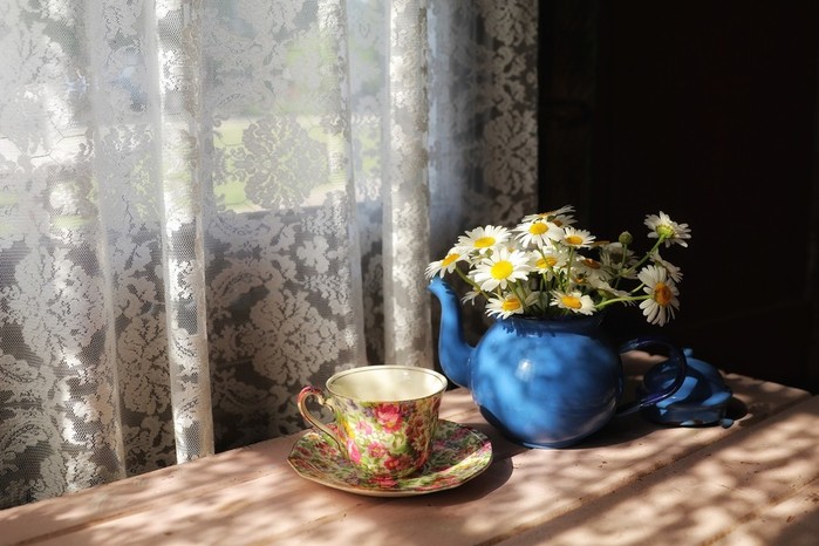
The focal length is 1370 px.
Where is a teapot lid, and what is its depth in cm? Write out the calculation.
Location: (689, 396)
Edges: (637, 387), (728, 401)
Size in pixels = √((728 - 637)² + (401 - 387)²) = 92 px
Actual size ≈ 6.8 cm
Depth = focal length · actual size / size in pixels = 1370 · 6.8 / 92 = 101.3 cm
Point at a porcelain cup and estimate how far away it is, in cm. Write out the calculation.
Location: (380, 416)
Edges: (299, 407), (437, 422)
Size in pixels = √((437 - 299)² + (422 - 407)²) = 139 px
Actual size ≈ 9.2 cm
Depth = focal length · actual size / size in pixels = 1370 · 9.2 / 139 = 90.7 cm
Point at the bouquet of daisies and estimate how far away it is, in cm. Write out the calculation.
Location: (565, 268)
Edges: (429, 264), (680, 271)
Size in pixels = √((680 - 429)² + (271 - 264)²) = 251 px
Actual size ≈ 17.9 cm
Depth = focal length · actual size / size in pixels = 1370 · 17.9 / 251 = 97.7 cm
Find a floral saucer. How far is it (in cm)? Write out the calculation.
Location: (430, 478)
Edges: (294, 469), (491, 459)
Size in pixels = √((491 - 294)² + (469 - 459)²) = 197 px
Actual size ≈ 13.4 cm
Depth = focal length · actual size / size in pixels = 1370 · 13.4 / 197 = 93.2 cm
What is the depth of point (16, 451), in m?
1.03
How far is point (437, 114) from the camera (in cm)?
123.7
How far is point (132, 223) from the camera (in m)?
1.06
